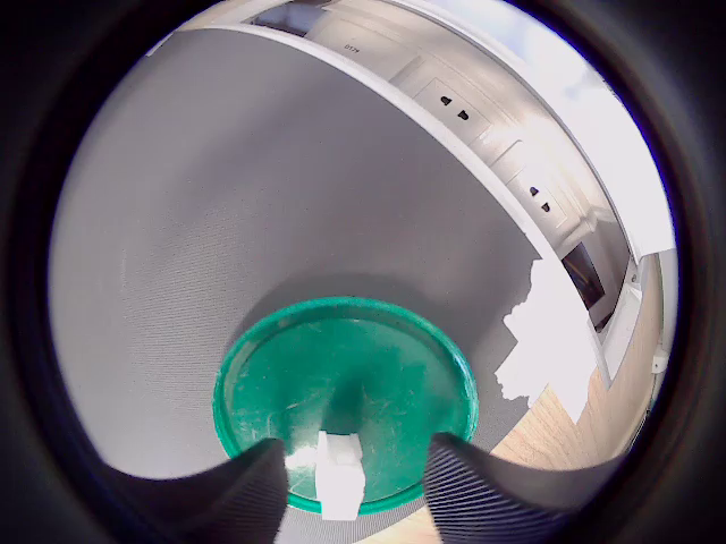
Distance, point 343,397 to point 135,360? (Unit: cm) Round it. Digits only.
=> 8
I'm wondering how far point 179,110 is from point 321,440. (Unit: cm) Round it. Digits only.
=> 13
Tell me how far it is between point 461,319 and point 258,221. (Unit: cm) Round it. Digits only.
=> 7
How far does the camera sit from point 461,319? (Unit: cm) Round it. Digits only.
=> 9
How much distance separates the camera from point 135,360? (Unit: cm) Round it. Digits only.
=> 8
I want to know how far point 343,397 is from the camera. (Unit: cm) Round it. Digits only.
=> 9
